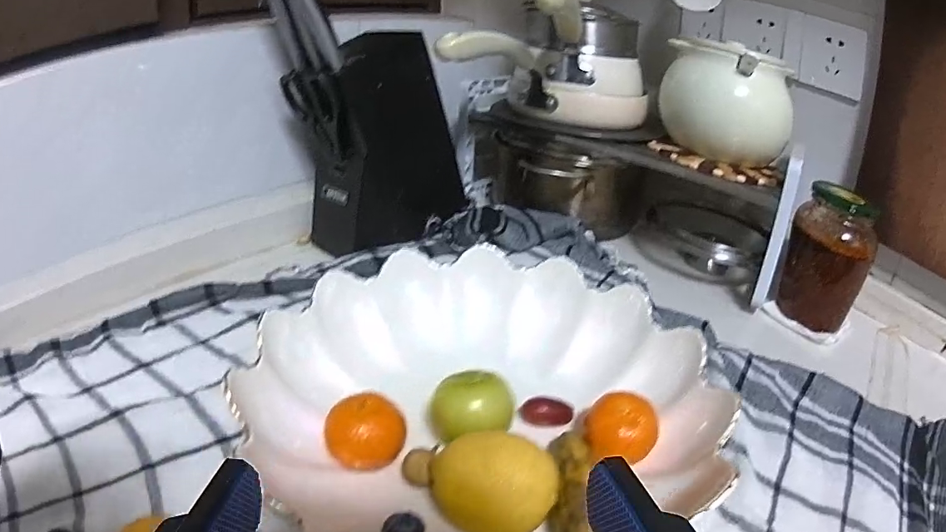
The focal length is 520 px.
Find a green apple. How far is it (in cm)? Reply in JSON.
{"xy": [472, 402], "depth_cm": 28.0}
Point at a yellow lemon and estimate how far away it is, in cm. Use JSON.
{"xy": [495, 485], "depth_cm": 22.8}
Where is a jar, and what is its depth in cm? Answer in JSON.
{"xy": [828, 257], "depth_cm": 38.8}
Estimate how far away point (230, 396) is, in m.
0.254
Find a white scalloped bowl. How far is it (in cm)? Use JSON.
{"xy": [482, 294], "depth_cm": 39.4}
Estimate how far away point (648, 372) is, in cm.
32.5
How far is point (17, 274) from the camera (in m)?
0.386
